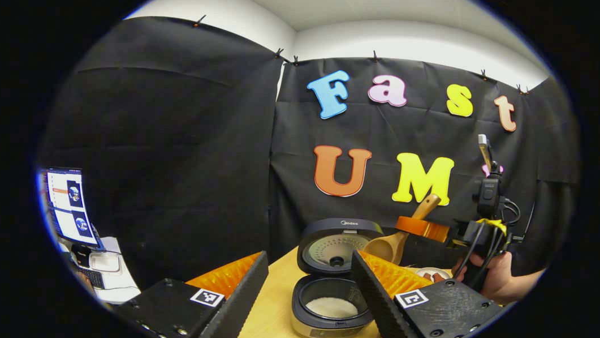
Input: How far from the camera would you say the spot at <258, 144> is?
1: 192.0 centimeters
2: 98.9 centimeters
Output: 2: 98.9 centimeters
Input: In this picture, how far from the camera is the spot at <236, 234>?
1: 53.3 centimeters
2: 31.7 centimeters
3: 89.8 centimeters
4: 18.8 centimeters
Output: 3: 89.8 centimeters
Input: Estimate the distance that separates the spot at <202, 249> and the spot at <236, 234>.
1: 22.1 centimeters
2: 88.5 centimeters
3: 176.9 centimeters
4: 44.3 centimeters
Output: 1: 22.1 centimeters
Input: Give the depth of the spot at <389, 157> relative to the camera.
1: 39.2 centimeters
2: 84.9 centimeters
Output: 2: 84.9 centimeters
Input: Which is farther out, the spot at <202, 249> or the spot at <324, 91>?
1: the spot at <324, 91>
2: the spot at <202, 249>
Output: 1: the spot at <324, 91>
